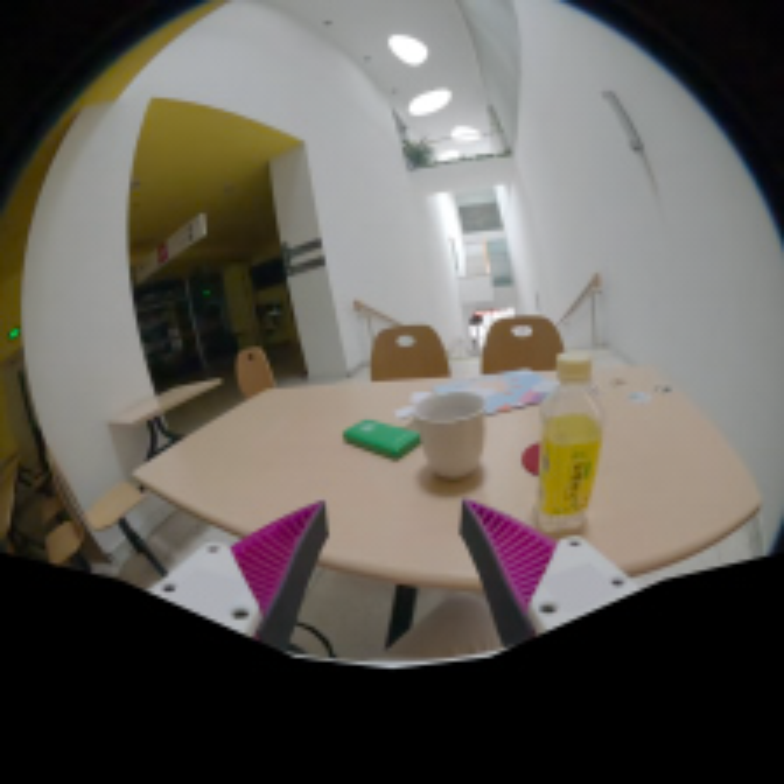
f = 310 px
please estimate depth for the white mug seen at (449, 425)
approx. 32.4 centimetres
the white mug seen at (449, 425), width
approx. 6.8 centimetres
